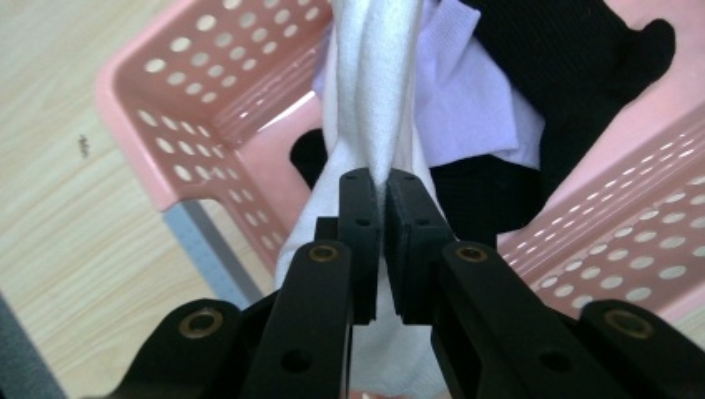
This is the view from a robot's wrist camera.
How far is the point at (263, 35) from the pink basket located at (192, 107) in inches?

2.2 inches

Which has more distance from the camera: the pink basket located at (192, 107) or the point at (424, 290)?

The pink basket located at (192, 107)

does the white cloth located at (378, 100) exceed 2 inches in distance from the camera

Yes

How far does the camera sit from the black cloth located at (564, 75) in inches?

7.5 inches

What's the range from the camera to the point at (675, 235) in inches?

6.4 inches

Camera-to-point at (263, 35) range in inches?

7.6 inches

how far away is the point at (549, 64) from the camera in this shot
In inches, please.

7.5 inches

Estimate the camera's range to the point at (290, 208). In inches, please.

8.8 inches

